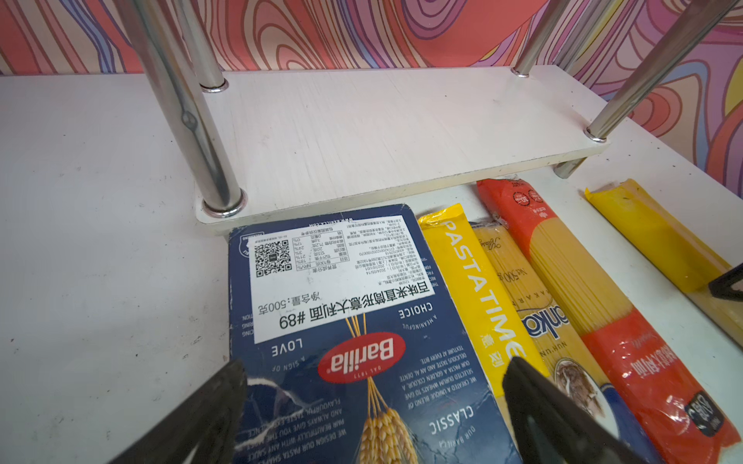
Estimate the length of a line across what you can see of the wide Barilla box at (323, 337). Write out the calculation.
Real span ≈ 14.2 cm
Edges: (230, 341), (466, 333)
Span in the image = √((466 - 230)² + (341 - 333)²) = 236 px
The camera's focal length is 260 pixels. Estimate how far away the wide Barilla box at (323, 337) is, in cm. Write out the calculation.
Depth = focal length × real span / span in the image = 260 × 14.2 / 236 = 15.6 cm
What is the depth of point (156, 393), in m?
0.184
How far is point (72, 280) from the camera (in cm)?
21.5
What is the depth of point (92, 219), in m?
0.247
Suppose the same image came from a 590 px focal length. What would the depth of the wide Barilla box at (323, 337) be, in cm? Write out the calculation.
Depth = focal length × real span / span in the image = 590 × 14.2 / 236 = 35.5 cm
